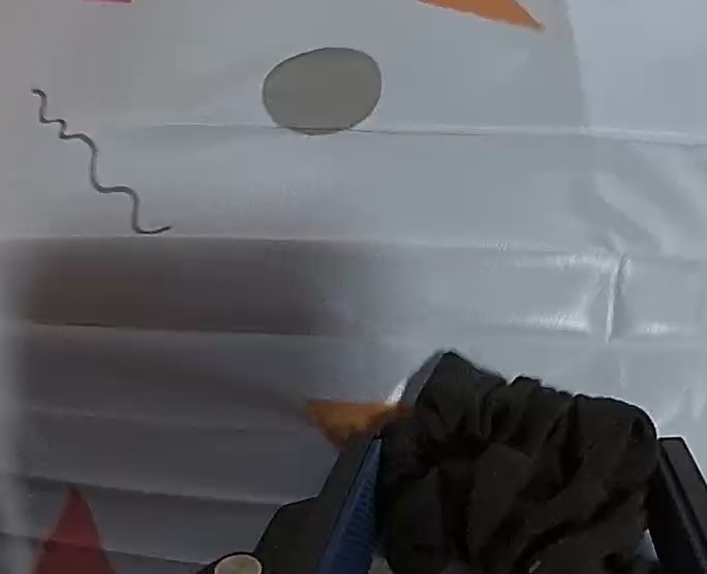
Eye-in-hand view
Query: Straight-line distance, the spot at 655,211 to the spot at 52,314 (cm)?
Result: The spot at 52,314 lies at a distance from the spot at 655,211 of about 14.9cm.
Query: Checking: how far is the spot at 646,194 from my camera right now (cm)?
Result: The camera sees the spot at 646,194 at a depth of 14.1cm.
Query: How far would I have to move to get from the spot at 585,158 to the spot at 132,312 in a straight line (cm)?
Result: Straight-line distance, the spot at 585,158 to the spot at 132,312: 11.5cm.
Query: How far is the spot at 432,73 from where the picture was taken (cm)?
Result: In camera coordinates, the spot at 432,73 has a depth of 16.1cm.
